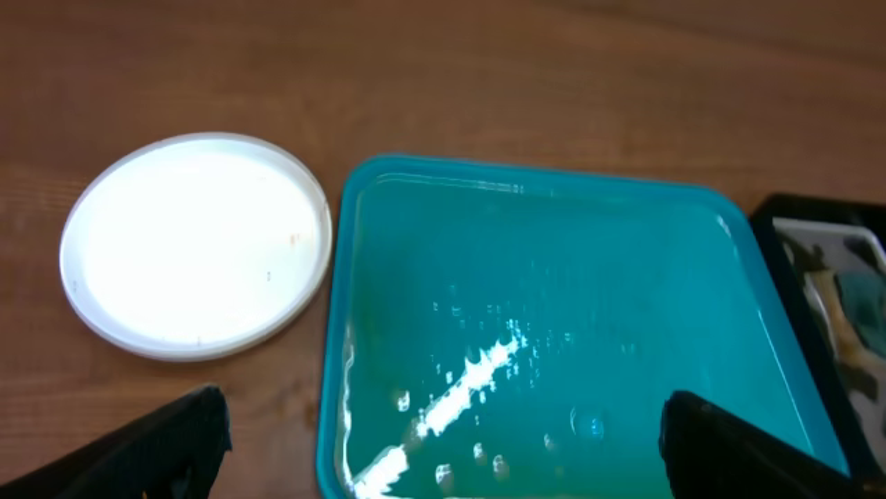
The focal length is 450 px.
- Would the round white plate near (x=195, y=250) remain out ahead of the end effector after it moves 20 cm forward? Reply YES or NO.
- YES
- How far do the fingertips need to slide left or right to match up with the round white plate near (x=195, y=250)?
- left 7.7 in
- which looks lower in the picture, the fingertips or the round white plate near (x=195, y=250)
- the fingertips
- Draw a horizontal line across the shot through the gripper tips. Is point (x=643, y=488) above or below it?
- below
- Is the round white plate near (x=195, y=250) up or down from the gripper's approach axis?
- down
